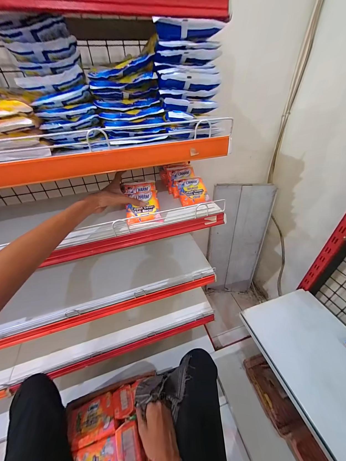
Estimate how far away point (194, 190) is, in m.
0.576
